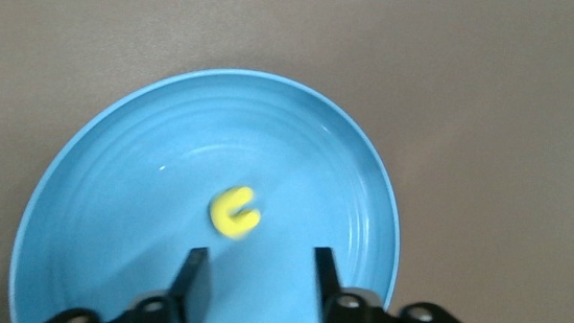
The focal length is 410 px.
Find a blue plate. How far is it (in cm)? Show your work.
Location: (115, 216)
Opposite edges: (36, 187), (398, 248)
Span in the image = √((398 - 36)² + (248 - 187)²) = 367 px
Real span ≈ 18.9 cm
Depth = focal length × real span / span in the image = 410 × 18.9 / 367 = 21.1 cm
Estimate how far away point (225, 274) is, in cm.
22.2
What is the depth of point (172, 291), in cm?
12.6
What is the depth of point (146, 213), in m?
0.207
